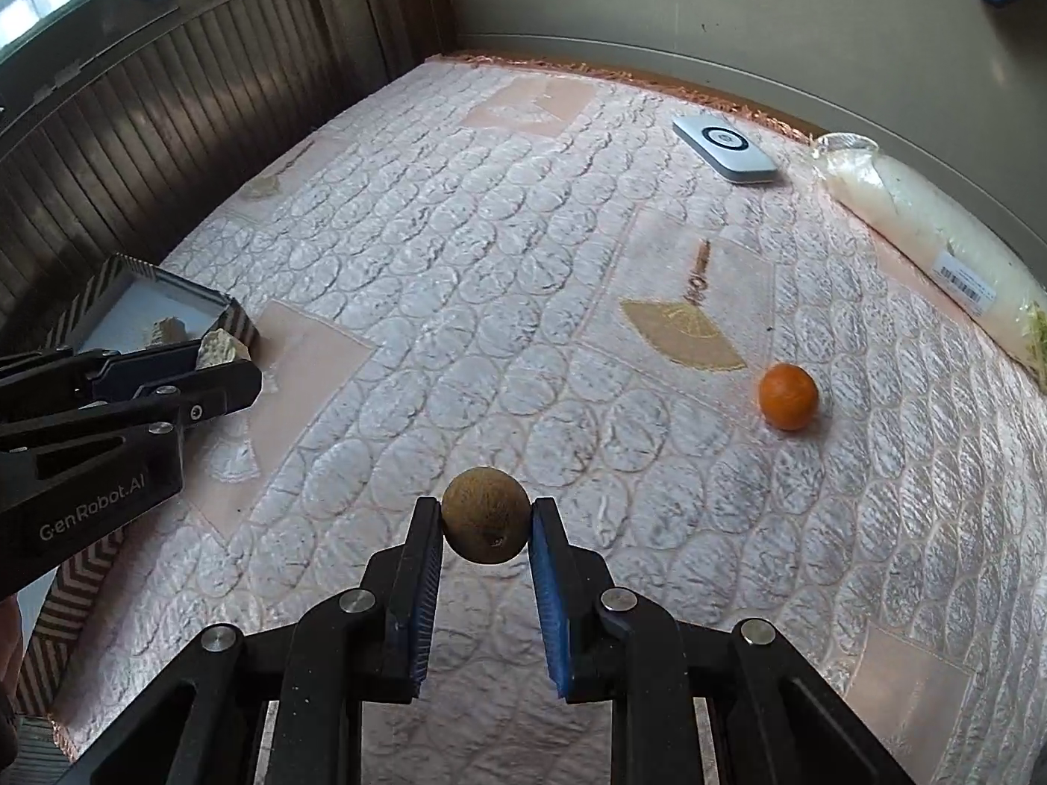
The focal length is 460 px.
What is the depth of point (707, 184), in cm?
29.7
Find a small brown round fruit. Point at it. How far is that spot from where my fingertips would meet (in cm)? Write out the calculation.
Where the fingertips would meet: at (479, 523), depth ~ 12.9 cm
Small brown round fruit: at (486, 515), depth ~ 11.1 cm
Ahead = object depth - fingertip depth = 11.1 - 12.9 = -1.8 cm
Right of the fingertips ~ 0.2 cm
Down from the fingertips ~ -0.7 cm
Straight-line distance = sqrt(ahead**2 + right**2 + down**2) = sqrt((-1.8)**2 + 0.2**2 + (-0.7)**2) = 1.9 cm
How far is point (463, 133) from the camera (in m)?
0.37
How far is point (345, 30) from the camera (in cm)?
49.9
